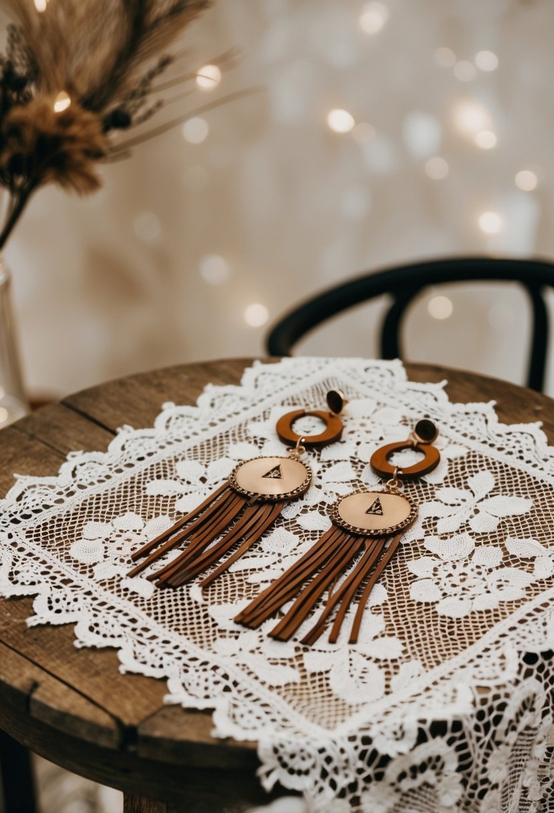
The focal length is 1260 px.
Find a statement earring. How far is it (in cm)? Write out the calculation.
Location: (345, 545)
Endpoints: (277, 638), (436, 428)
Size in the image = √((436 - 277)² + (638 - 428)²) = 263 px
Physical size ≈ 10.0 cm
Depth = focal length × physical size / size in the image = 1260 × 10.0 / 263 = 47.9 cm
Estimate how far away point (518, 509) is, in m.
0.50
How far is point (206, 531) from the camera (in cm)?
48.9
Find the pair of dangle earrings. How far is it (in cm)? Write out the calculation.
Location: (326, 553)
Endpoints: (131, 575), (438, 461)
Size in the image = √((438 - 131)² + (575 - 461)²) = 327 px
Physical size ≈ 12.7 cm
Depth = focal length × physical size / size in the image = 1260 × 12.7 / 327 = 48.9 cm
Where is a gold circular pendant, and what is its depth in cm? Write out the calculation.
Location: (373, 513)
Endpoints: (331, 514), (417, 512)
Size in the image = √((417 - 331)² + (514 - 512)²) = 86 px
Physical size ≈ 3.3 cm
Depth = focal length × physical size / size in the image = 1260 × 3.3 / 86 = 48.3 cm
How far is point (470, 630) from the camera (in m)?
0.44
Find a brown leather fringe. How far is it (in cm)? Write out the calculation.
Location: (324, 579)
Endpoints: (252, 628), (402, 531)
Size in the image = √((402 - 252)² + (628 - 531)²) = 179 px
Physical size ≈ 6.5 cm
Depth = focal length × physical size / size in the image = 1260 × 6.5 / 179 = 45.8 cm
